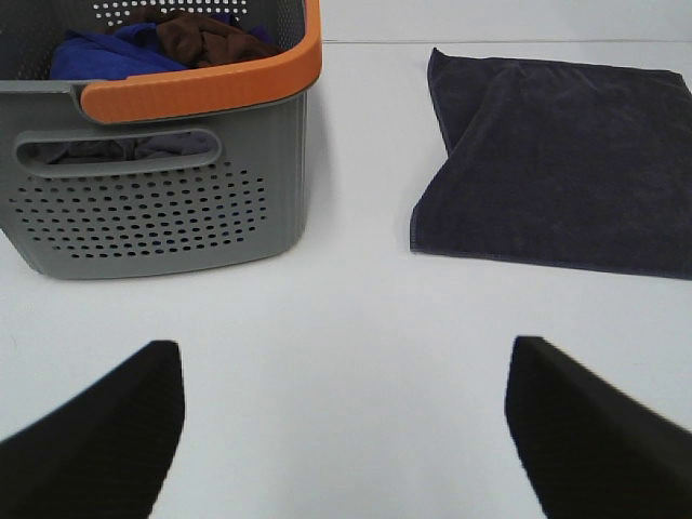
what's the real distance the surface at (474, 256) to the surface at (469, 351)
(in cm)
9.5
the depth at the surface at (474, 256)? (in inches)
18.4
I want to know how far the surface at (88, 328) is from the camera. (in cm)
40.8
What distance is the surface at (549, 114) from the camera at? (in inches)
24.1
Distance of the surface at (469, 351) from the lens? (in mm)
405
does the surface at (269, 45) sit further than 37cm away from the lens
Yes
